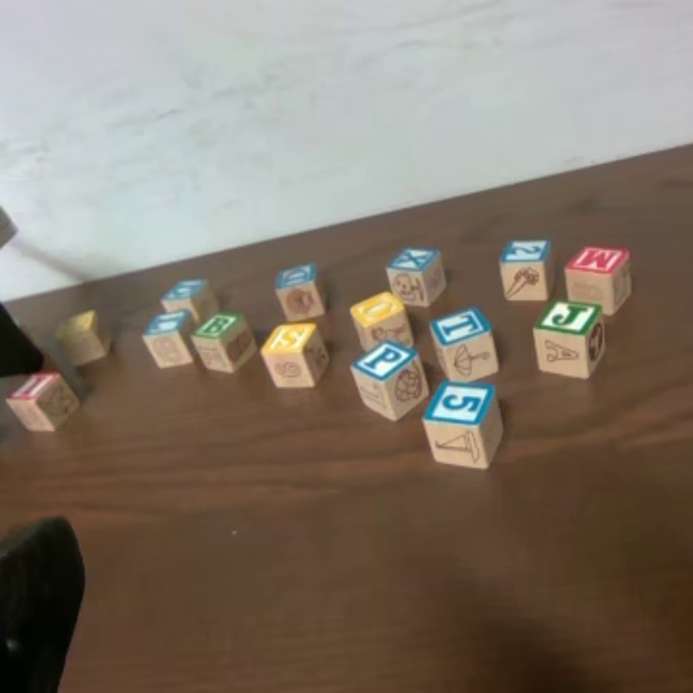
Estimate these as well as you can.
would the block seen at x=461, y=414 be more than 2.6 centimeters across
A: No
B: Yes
B: Yes
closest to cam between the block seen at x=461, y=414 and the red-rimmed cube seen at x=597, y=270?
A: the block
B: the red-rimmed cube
A: the block
